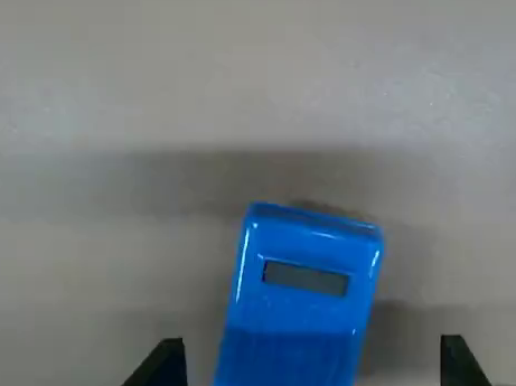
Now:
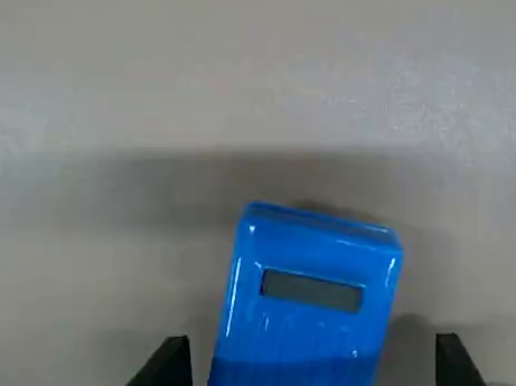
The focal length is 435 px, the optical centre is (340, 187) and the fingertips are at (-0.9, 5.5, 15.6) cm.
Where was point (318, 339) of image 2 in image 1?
[312, 318]
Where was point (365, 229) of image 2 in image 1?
[353, 226]
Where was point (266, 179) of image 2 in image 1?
[267, 180]
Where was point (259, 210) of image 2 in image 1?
[260, 210]
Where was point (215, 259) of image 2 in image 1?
[221, 250]
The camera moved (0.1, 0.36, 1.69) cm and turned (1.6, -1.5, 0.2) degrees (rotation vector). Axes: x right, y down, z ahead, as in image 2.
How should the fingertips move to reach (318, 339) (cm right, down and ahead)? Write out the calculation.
In image 1: (312, 318)
Lens distortion: small
Corrected for the turn = (312, 318) rotated by (-1.6, 1.5, -0.2) degrees = (324, 331)
Disparity in y = 331 − 339 = -8 px, too small to triangulate
Estimated depth ≈ 13.1 cm
Right of the camera = (x − centre x) × depth / focal length = (318 − 340) × 13.1 / 435 = -0.7 cm
Down from the camera = (y − centre y) × depth / focal length = (339 − 187) × 13.1 / 435 = 4.6 cm
From the fingertips = (right, down, depth) − fingertips = (-0.7, 4.6, 13.1) − (-0.9, 5.5, 15.6) = (0.2, -0.9, -2.5) cm
Between the fingers? maybe
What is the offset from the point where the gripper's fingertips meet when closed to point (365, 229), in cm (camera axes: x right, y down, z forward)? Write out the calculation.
In image 1: (353, 226)
Lens distortion: small
Corrected for the turn = (353, 226) rotated by (-1.6, 1.5, -0.2) degrees = (365, 238)
Disparity in y = 238 − 229 = 9 px, too small to triangulate
Estimated depth ≈ 14.2 cm
Right of the camera = (x − centre x) × depth / focal length = (365 − 340) × 14.2 / 435 = 0.8 cm
Down from the camera = (y − centre y) × depth / focal length = (229 − 187) × 14.2 / 435 = 1.4 cm
From the fingertips = (right, down, depth) − fingertips = (0.8, 1.4, 14.2) − (-0.9, 5.5, 15.6) = (1.7, -4.1, -1.4) cm
Between the fingers? no
